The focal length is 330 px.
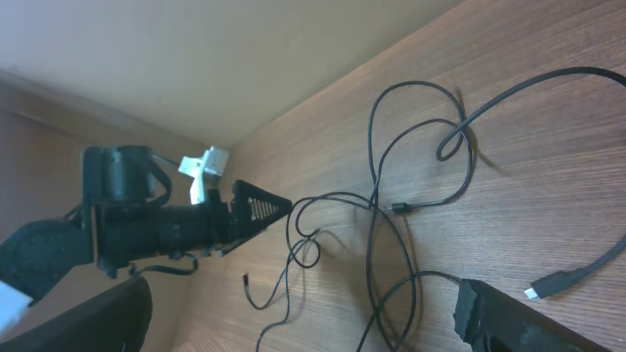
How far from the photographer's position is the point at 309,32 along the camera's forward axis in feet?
1.691

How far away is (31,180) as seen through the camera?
785mm

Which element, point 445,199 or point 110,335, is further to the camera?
point 445,199

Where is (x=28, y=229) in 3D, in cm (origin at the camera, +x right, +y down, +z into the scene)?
(-25.5, 4.8, 28.4)

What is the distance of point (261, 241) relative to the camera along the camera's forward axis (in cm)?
64.1

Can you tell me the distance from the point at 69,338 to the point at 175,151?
983 millimetres

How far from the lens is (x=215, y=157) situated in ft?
1.365

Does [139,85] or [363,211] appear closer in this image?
[363,211]

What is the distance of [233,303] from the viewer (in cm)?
65.7

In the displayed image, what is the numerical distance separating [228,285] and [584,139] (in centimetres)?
65.7

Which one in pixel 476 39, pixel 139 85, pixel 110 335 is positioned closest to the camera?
pixel 110 335

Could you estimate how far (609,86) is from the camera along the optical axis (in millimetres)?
252

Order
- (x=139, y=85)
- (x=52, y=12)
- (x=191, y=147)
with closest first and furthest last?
(x=52, y=12) → (x=139, y=85) → (x=191, y=147)

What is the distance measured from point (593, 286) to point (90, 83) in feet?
3.149

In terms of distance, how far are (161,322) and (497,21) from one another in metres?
1.001

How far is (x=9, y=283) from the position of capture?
27.3cm

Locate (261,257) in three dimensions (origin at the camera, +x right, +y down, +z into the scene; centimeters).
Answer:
(-9.9, 15.6, 62.0)

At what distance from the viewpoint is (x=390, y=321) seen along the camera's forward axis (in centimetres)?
34.4

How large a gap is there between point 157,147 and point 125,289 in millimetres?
962

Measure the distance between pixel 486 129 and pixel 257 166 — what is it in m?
0.556

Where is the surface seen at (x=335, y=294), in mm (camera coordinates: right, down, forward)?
(29, 155, 423)

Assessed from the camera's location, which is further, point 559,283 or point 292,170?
point 292,170

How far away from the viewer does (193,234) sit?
0.342 m
